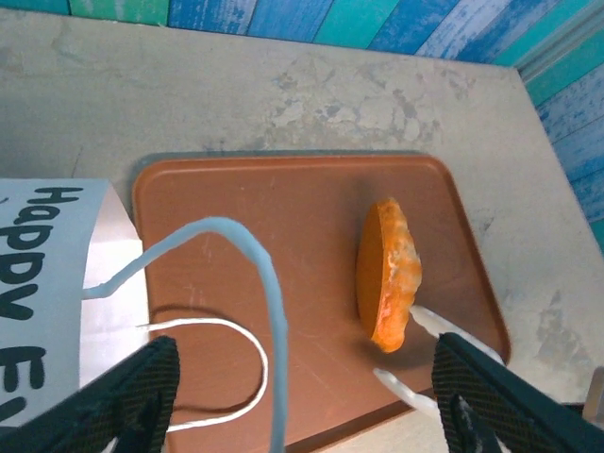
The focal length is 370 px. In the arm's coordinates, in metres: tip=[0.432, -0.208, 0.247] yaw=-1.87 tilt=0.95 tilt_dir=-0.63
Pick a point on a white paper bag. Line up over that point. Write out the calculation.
White paper bag: pixel (42, 256)
Spot straight below the gripper: (186, 374)
Offset right in the picture ≈ -0.075 m
Offset up in the picture ≈ 0.034 m
Picture right, in the arm's axes = (cos(yaw), sin(yaw)) = (cos(-1.87), sin(-1.87)) = (-0.295, -0.956)
Picture up, in the arm's axes = (-sin(yaw), cos(yaw)) = (0.956, -0.295)
Move = offset right × picture right + offset up × picture up = -0.075 × (-0.295, -0.956) + 0.034 × (0.956, -0.295) = (0.055, 0.062) m
Goal = tip + move = (0.432, -0.208) + (0.055, 0.062) = (0.487, -0.146) m
Distance to move = √(0.055² + 0.062²) = 0.083 m
Lined up before moving (within 0.02 m)? 0.083 ≥ 0.02, so no
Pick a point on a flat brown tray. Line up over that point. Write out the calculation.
Flat brown tray: pixel (274, 202)
Spot straight below the gripper: (186, 374)
Offset right in the picture ≈ 0.065 m
Offset up in the picture ≈ 0.161 m
Picture right, in the arm's axes = (cos(yaw), sin(yaw)) = (cos(-1.87), sin(-1.87)) = (-0.295, -0.956)
Picture up, in the arm's axes = (-sin(yaw), cos(yaw)) = (0.956, -0.295)
Move = offset right × picture right + offset up × picture up = 0.065 × (-0.295, -0.956) + 0.161 × (0.956, -0.295) = (0.135, -0.110) m
Goal = tip + move = (0.432, -0.208) + (0.135, -0.110) = (0.567, -0.318) m
Distance to move = √(0.135² + (-0.110)²) = 0.174 m
Lined up before moving (within 0.02 m)? 0.174 ≥ 0.02, so no
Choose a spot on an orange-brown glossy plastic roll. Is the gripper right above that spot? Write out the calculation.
Orange-brown glossy plastic roll: pixel (388, 274)
Spot straight below the gripper: (186, 374)
Offset right in the picture ≈ 0.151 m
Offset up in the picture ≈ 0.081 m
Picture right, in the arm's axes = (cos(yaw), sin(yaw)) = (cos(-1.87), sin(-1.87)) = (-0.295, -0.956)
Picture up, in the arm's axes = (-sin(yaw), cos(yaw)) = (0.956, -0.295)
Move = offset right × picture right + offset up × picture up = 0.151 × (-0.295, -0.956) + 0.081 × (0.956, -0.295) = (0.033, -0.168) m
Goal = tip + move = (0.432, -0.208) + (0.033, -0.168) = (0.465, -0.376) m
Distance to move = √(0.033² + (-0.168)²) = 0.171 m
Lined up (within 0.02 m)? 0.171 ≥ 0.02, so no
